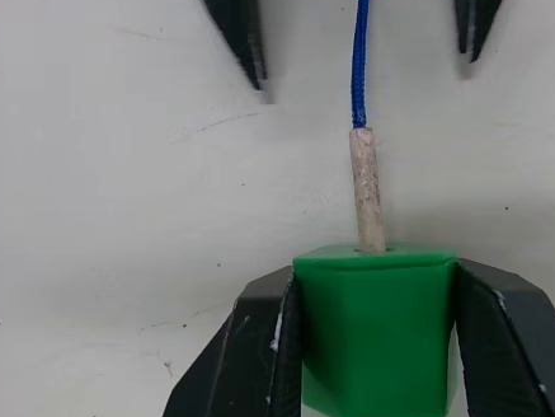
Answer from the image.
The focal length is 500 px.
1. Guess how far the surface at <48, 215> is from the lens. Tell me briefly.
The camera depth at the surface at <48, 215> is 11.4 cm.
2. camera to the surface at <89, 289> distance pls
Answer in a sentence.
The range from the camera to the surface at <89, 289> is 11.3 cm.
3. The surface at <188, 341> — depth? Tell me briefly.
The depth of the surface at <188, 341> is 11.0 cm.
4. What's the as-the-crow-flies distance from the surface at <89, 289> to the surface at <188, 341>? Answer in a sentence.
The surface at <89, 289> and the surface at <188, 341> sit about 2.5 cm from each other.
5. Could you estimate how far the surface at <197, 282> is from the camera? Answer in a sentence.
Looking through the camera, the surface at <197, 282> is about 11.1 cm away.
